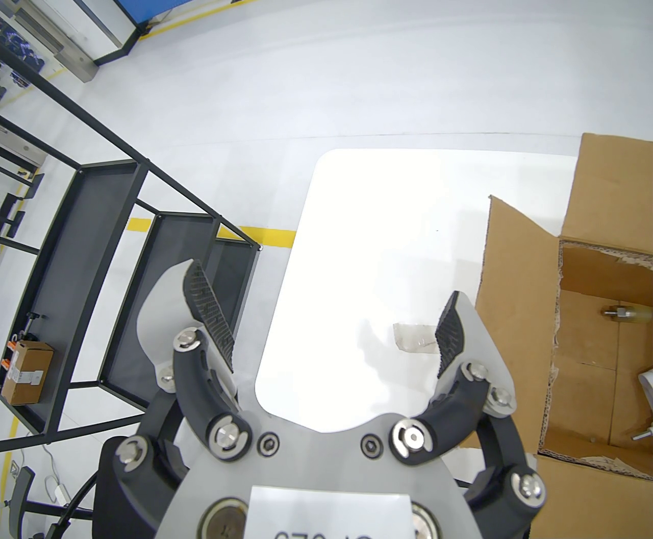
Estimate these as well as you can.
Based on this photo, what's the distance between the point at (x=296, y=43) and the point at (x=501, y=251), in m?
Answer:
Approximately 2.294 metres
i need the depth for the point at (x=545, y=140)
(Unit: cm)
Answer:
Approximately 104.4 centimetres
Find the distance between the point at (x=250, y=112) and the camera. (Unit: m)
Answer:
Approximately 1.638 metres
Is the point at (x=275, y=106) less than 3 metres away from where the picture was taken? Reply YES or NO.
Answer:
YES
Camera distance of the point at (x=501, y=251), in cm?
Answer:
Approximately 21.9 centimetres
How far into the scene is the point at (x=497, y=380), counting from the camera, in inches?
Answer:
Approximately 3.4 inches
